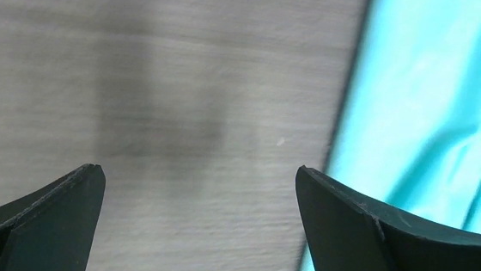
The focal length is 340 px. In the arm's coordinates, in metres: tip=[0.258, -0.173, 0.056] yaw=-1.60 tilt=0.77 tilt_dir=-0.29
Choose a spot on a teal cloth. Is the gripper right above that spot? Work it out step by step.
Teal cloth: at (407, 146)
Where the gripper would land: (180, 156)
Gap right in the picture ~ 0.150 m
Gap up in the picture ~ 0.001 m
Picture right, in the arm's axes = (cos(yaw), sin(yaw)) = (cos(-1.60), sin(-1.60)) = (-0.029, -1.000)
Picture up, in the arm's axes = (-sin(yaw), cos(yaw)) = (1.000, -0.029)
Move = gap right * picture right + gap up * picture up = 0.150 * (-0.029, -1.000) + 0.001 * (1.000, -0.029) = (-0.003, -0.150) m
Goal = tip + move = (0.258, -0.173) + (-0.003, -0.150) = (0.255, -0.323) m
Length of the move = sqrt((-0.003)**2 + (-0.150)**2) = 0.150 m
Lined up (within 0.02 m)? 0.150 >= 0.02, so no
